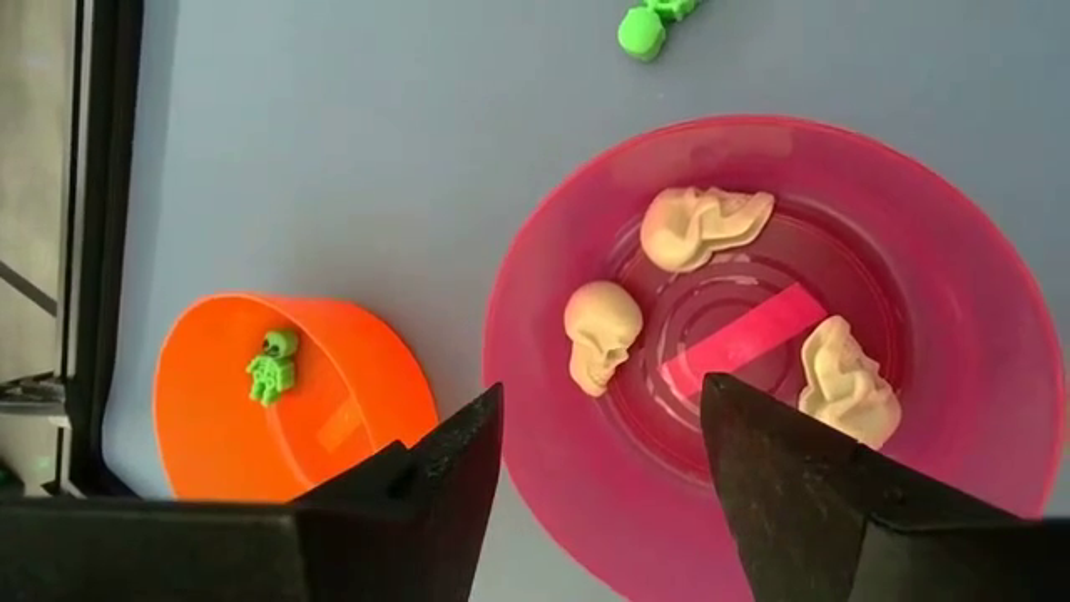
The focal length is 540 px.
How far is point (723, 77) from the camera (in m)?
0.148
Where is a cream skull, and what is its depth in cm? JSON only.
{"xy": [604, 316], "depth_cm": 15.6}
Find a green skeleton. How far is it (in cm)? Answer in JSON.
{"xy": [273, 373], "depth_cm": 22.8}
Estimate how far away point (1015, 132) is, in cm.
12.4
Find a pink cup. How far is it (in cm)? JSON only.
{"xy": [878, 241], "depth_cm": 13.2}
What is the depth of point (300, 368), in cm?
23.7
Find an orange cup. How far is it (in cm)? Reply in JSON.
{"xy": [246, 452], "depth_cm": 23.8}
